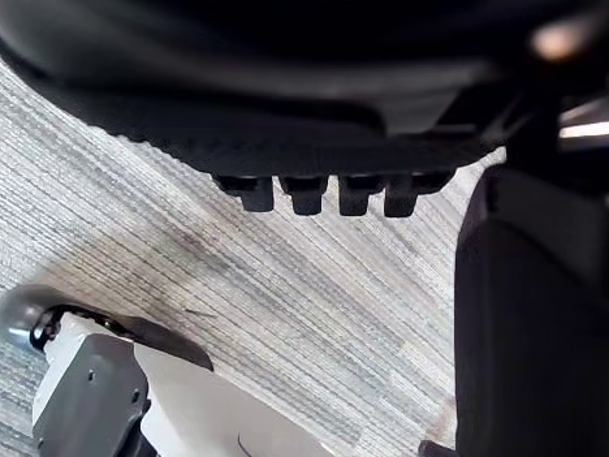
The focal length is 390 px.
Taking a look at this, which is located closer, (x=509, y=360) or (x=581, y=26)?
(x=581, y=26)

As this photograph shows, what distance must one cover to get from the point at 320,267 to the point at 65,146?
0.975 ft

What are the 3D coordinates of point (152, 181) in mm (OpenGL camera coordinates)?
(-158, 48, -424)

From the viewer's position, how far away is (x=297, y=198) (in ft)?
0.400

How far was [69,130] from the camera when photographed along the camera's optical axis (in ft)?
1.337

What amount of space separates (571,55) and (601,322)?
34mm

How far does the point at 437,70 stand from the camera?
4.6 centimetres

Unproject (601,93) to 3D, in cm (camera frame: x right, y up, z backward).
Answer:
(3.6, 1.6, -4.6)

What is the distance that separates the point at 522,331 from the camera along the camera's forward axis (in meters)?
0.056

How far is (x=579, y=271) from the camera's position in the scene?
47mm

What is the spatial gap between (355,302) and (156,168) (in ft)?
0.939

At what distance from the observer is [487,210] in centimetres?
6.2

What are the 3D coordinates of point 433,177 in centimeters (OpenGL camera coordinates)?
(3.0, 1.2, -8.9)

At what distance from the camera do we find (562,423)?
0.184ft

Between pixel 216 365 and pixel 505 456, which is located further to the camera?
pixel 216 365

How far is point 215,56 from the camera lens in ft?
0.152

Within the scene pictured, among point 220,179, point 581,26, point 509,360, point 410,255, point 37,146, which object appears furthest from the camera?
point 410,255

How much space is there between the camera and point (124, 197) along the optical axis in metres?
0.414

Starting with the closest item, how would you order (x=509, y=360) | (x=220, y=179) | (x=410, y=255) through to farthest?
(x=509, y=360) → (x=220, y=179) → (x=410, y=255)

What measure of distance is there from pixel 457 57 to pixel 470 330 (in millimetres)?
43

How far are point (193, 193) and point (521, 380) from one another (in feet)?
1.349

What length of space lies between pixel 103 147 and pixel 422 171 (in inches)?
16.40
